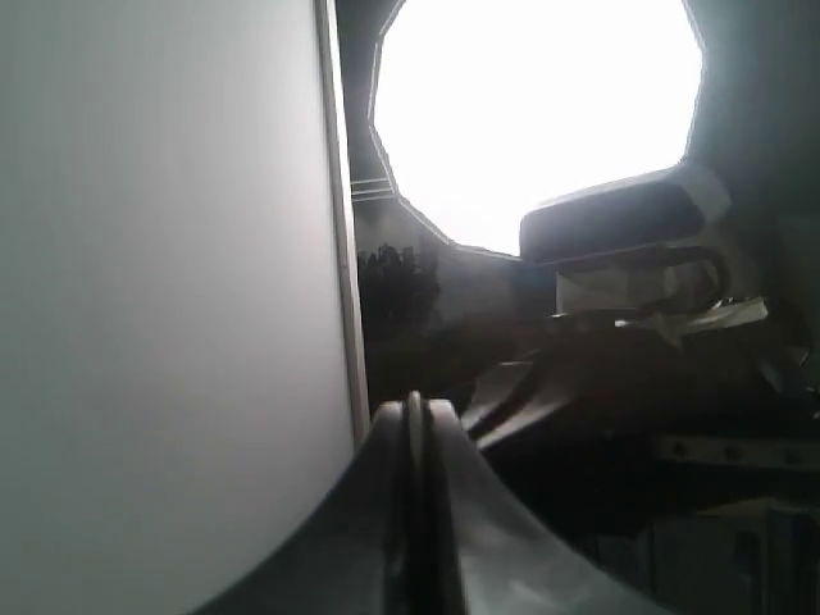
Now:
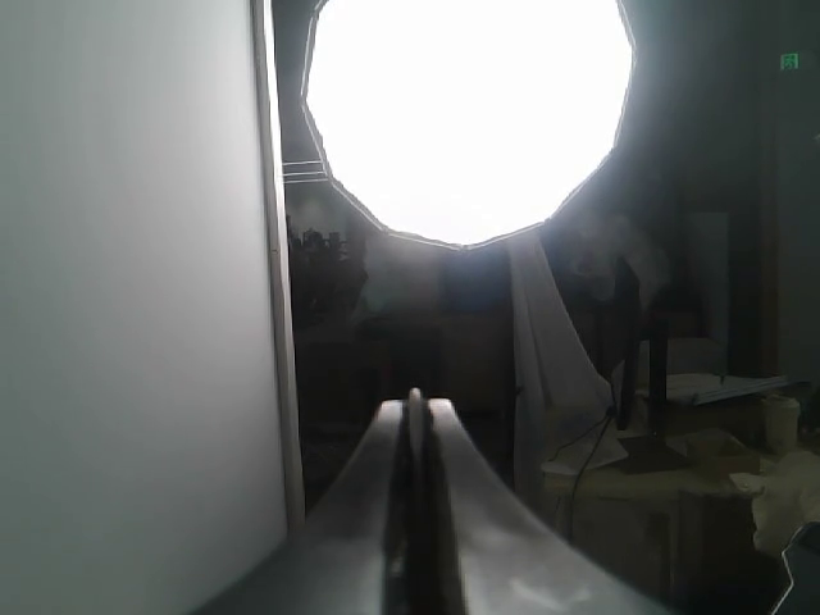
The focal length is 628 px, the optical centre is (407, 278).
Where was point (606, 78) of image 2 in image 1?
[676, 80]
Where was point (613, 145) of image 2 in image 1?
[685, 151]
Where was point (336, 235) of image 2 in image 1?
[410, 249]
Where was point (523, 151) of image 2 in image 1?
[591, 159]
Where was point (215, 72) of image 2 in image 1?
[285, 99]
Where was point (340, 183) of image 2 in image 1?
[406, 200]
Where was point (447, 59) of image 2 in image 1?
[511, 71]
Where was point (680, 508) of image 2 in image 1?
[770, 525]
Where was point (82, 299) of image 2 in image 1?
[166, 315]
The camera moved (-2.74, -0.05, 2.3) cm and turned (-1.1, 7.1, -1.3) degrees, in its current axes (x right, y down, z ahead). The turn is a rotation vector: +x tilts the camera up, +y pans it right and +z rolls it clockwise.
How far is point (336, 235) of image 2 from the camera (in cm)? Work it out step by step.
Match in image 1: (410, 249)
Lens distortion: small
With the camera's turn undone = (410, 249) rotated by (1.1, -7.1, 1.3) degrees = (333, 236)
Disparity in x = 333 - 336 = -3 px, too small to triangulate
Estimated depth ≈ 319.3 cm
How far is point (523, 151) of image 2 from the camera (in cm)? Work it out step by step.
Match in image 1: (591, 159)
Lens distortion: small
With the camera's turn undone = (591, 159) rotated by (1.1, -7.1, 1.3) degrees = (512, 153)
Disparity in x = 512 - 523 = -11 px
Pixels from centre = 512 - 407 = 105 px
Depth = (focal length × move right - pixels from centre × move ahead) / disparity = (628 × (-2.74) - 105 × 2.3) / (-11) = (-1720.72 - 241.5) / (-11) = -1962.22 / (-11) = 178.4 cm
